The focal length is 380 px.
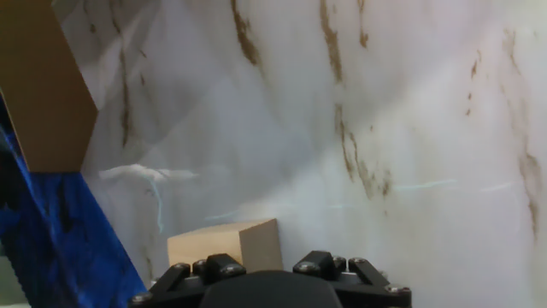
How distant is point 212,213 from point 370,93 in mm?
165

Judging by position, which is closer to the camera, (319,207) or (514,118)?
(514,118)

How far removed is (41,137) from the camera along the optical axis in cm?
35.6

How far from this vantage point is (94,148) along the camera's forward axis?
397mm

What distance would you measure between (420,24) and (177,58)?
0.21 m

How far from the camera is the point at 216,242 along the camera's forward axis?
26.1 centimetres

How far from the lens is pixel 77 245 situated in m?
0.36

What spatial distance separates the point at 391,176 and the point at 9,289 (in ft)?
1.23

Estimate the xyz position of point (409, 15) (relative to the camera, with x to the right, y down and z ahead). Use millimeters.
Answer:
(92, -92, 266)

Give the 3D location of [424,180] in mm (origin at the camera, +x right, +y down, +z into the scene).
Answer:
(100, 20, 260)

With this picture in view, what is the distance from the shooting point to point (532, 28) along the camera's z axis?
235 mm

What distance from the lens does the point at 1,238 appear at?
364 millimetres

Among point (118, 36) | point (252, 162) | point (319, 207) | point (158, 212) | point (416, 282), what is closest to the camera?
point (416, 282)

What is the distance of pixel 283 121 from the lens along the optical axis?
30.7cm

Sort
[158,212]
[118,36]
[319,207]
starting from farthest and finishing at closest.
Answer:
1. [118,36]
2. [158,212]
3. [319,207]

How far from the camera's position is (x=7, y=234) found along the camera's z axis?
367 millimetres

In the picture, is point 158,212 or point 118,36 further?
point 118,36

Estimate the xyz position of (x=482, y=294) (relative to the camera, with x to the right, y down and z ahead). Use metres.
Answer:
(0.130, 0.091, 0.244)

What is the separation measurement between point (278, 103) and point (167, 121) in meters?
0.11

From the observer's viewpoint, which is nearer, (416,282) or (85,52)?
(416,282)

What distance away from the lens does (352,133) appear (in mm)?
282

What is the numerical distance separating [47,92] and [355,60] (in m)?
0.27

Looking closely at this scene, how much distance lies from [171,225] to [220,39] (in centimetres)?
17.2
